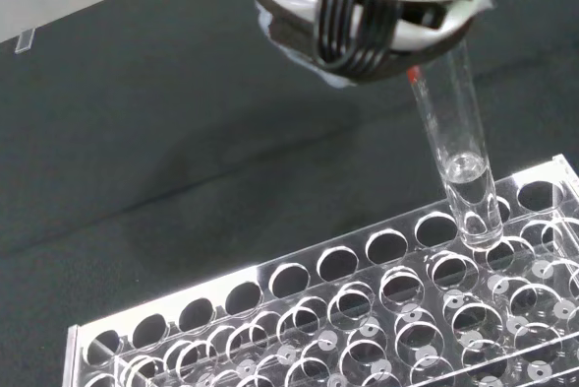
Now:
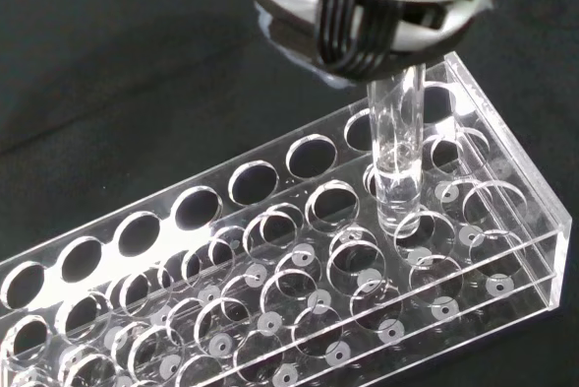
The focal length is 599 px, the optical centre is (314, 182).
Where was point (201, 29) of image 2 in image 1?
[321, 109]
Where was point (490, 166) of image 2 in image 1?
out of view
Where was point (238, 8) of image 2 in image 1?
[354, 94]
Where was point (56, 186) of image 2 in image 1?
[193, 233]
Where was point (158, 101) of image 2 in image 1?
[282, 168]
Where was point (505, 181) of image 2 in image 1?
out of view
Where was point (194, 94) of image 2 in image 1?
[313, 164]
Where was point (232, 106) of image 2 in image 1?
[347, 178]
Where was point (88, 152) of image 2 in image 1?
[222, 206]
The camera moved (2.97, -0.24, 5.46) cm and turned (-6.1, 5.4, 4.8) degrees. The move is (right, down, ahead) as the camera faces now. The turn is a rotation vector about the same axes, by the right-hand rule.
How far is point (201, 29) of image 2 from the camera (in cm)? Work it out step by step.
Match in image 1: (321, 109)
Lens distortion: small
Corrected for the turn = (321, 109) rotated by (6.1, -5.4, -4.8) degrees = (255, 45)
Shift in x = 255 − 201 = 54 px
Pixels from centre = 255 − 314 = -59 px
Depth = (focal length × move right − pixels from centre × move ahead) ÷ shift = (599 × 2.97 − (-59) × 5.46) ÷ 54 = (1779.03 − (-322.14)) ÷ 54 = 2101.17 ÷ 54 = 38.9 cm
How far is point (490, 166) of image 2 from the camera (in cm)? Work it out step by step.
Match in image 1: out of view, so can't triangulate
Estimated depth ≈ 21.4 cm
